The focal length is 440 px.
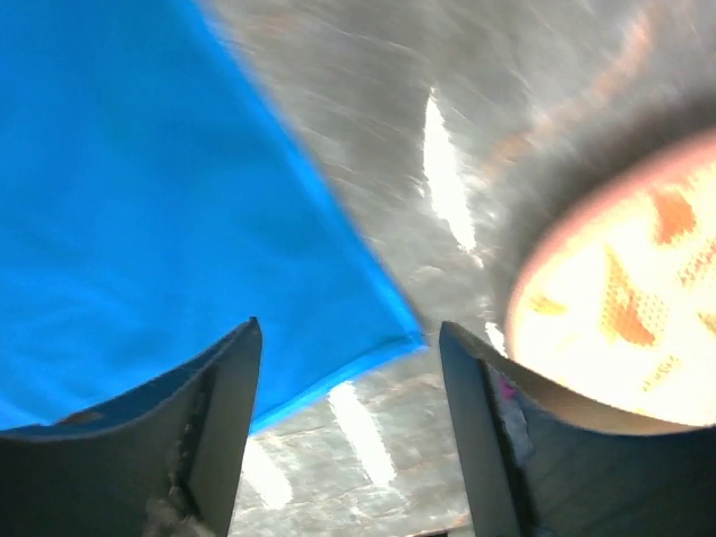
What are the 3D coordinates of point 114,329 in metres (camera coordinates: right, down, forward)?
(-0.133, 0.033, 0.239)

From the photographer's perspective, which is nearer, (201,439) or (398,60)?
(201,439)

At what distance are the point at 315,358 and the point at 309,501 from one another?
0.136 meters

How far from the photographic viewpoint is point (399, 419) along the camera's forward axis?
10.84 inches

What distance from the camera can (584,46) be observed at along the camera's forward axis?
171mm

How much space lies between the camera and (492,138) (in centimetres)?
18.9

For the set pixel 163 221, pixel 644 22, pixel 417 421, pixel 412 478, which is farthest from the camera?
pixel 412 478

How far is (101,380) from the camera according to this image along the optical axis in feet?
0.844

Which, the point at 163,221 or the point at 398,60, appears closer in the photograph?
the point at 398,60

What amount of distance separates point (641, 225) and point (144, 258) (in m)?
0.221

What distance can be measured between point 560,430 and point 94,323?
0.802ft

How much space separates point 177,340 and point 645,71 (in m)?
0.255

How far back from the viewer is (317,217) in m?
0.207

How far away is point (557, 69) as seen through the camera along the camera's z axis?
176 mm

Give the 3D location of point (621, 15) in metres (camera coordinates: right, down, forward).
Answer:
(0.100, -0.096, 0.166)

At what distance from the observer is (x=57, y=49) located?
0.170 m

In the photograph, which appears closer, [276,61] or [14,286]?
[276,61]

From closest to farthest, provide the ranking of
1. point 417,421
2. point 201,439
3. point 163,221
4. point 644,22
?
1. point 201,439
2. point 644,22
3. point 163,221
4. point 417,421

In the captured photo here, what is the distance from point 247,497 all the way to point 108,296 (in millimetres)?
181

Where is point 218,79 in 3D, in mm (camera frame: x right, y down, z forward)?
(-56, -76, 176)

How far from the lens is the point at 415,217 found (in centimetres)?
20.7

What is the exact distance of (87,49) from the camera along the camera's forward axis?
17.0 centimetres

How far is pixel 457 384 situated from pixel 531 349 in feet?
0.312
